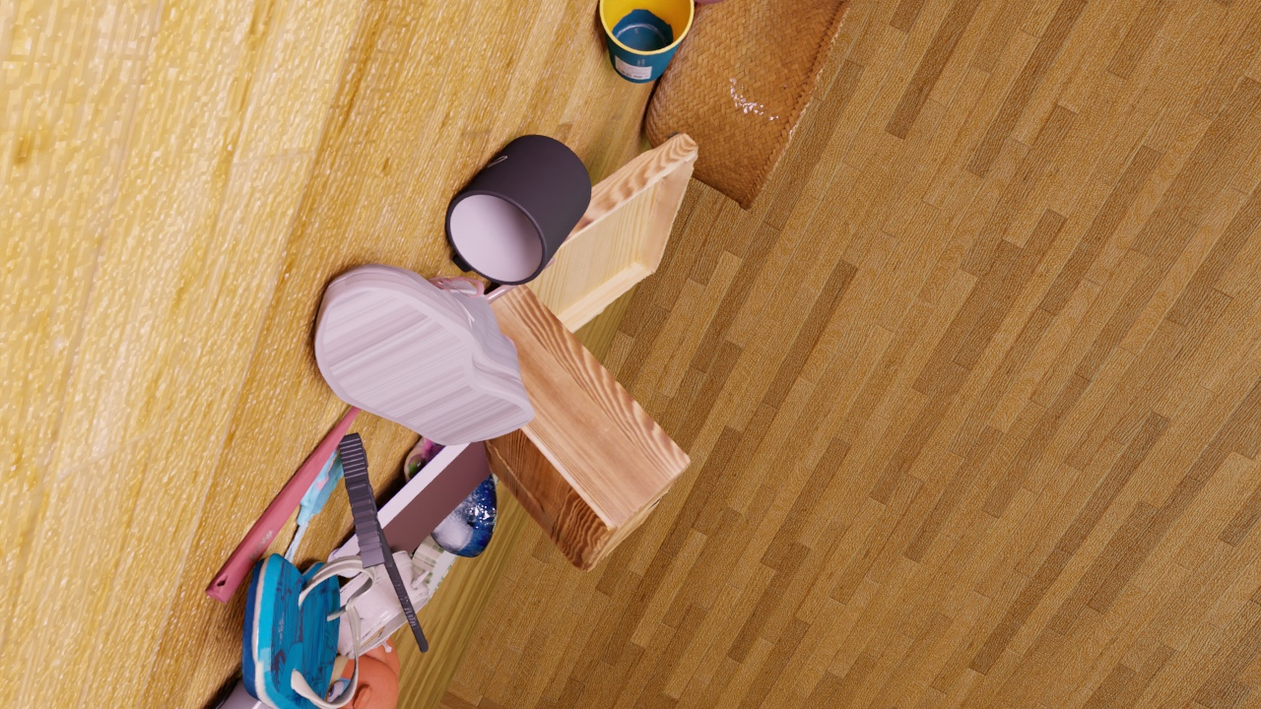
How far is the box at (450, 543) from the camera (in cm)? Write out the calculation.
Edge pixels: (416, 580), (497, 501)
Actual size across the line of sight ≈ 15.1 cm
Size in pixels = √((497 − 416)² + (580 − 501)²) = 113 px
Focal length ≈ 900 px
Distance from the camera = focal length × actual size / size in pixels = 900 × 15.1 / 113 = 120.3 cm
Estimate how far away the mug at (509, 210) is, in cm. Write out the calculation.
Edge pixels: (572, 150), (465, 271)
Actual size across the line of sight ≈ 12.0 cm
Size in pixels = √((572 − 465)² + (271 − 150)²) = 162 px
Distance from the camera = focal length × actual size / size in pixels = 900 × 12.0 / 162 = 66.7 cm
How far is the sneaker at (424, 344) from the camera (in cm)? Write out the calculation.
Edge pixels: (315, 355), (518, 355)
Actual size across the line of sight ≈ 13.2 cm
Size in pixels = 518 − 315 = 203 px
Distance from the camera = focal length × actual size / size in pixels = 900 × 13.2 / 203 = 58.5 cm
